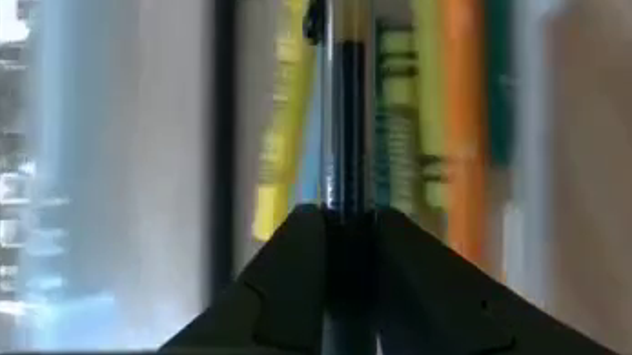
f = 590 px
The point at (518, 162) is it farther from camera than the point at (248, 314)? yes
If I'm looking through this camera, how far away is the black pen at (224, 79), in cm? A rough figure will do. Use a full sentence. Relative to the camera, the black pen at (224, 79) sits at a depth of 17 centimetres.
Please give distance of the black pen at (224, 79) from the point at (314, 272). Give it in cm. A rough figure will do. Use a full sentence. The actual distance between the black pen at (224, 79) and the point at (314, 272) is close to 10 centimetres.
The point at (255, 62) — depth, in cm? A rough figure will do. Use a full sentence. The camera depth at the point at (255, 62) is 16 centimetres.
